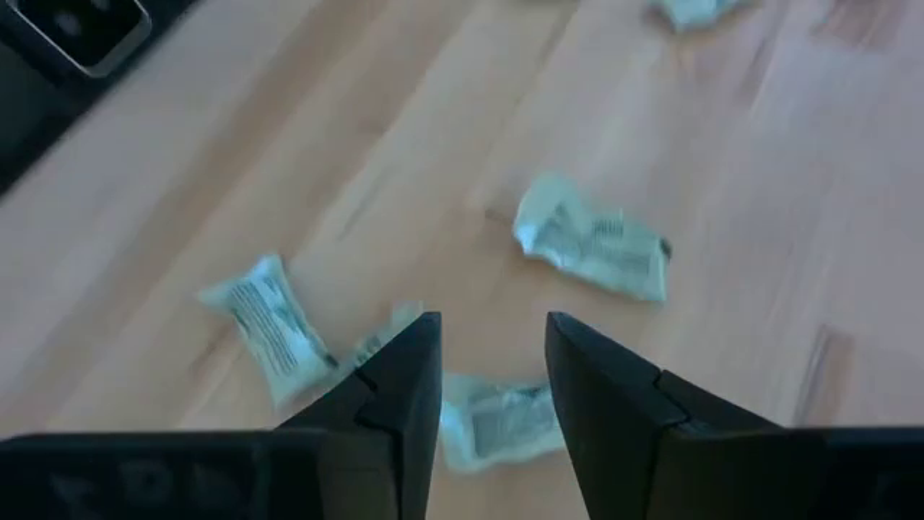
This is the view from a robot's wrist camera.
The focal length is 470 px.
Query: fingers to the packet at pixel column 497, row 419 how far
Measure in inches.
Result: 1.8
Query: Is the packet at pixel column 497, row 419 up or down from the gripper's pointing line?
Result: down
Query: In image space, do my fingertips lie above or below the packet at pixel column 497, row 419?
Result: above
